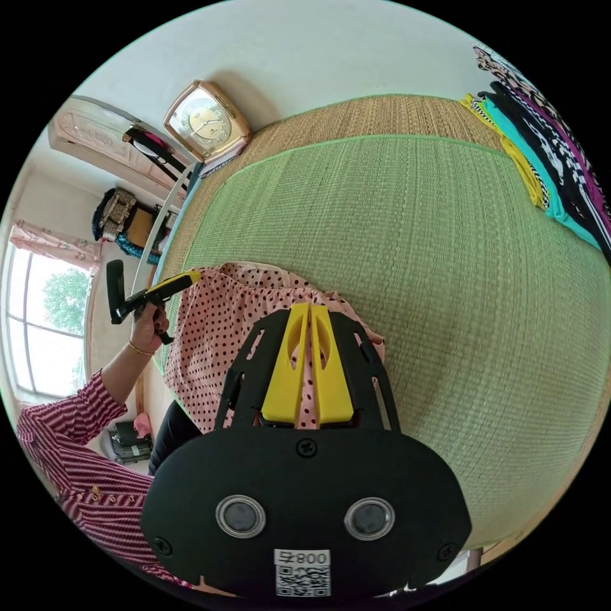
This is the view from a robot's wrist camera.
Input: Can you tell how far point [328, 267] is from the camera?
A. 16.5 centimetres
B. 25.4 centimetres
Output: B
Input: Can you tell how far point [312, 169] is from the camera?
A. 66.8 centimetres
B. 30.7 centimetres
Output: B
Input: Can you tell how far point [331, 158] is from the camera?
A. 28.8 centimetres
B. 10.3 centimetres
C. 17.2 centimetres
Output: A
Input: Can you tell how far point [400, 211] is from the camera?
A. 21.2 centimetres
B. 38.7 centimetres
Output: A
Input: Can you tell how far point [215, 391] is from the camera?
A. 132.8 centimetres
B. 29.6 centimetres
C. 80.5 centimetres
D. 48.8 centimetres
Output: B
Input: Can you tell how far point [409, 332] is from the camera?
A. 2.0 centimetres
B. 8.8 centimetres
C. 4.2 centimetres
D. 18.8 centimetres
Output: D
